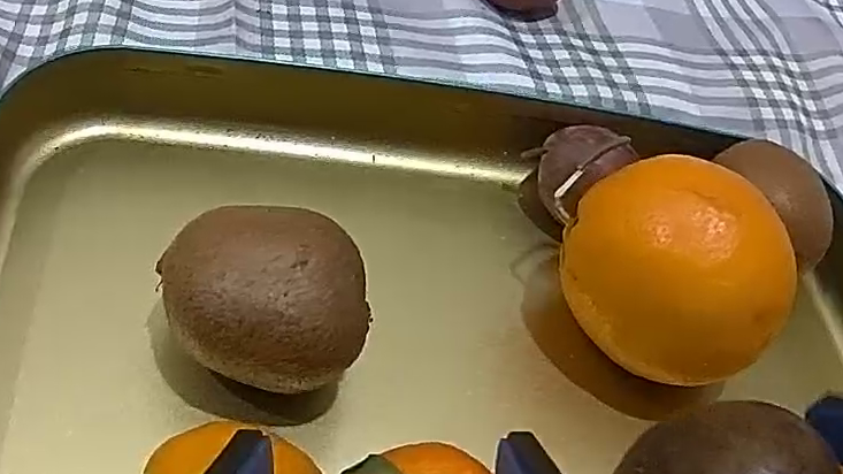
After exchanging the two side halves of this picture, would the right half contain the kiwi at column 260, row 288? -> yes
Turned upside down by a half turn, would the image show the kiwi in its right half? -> yes
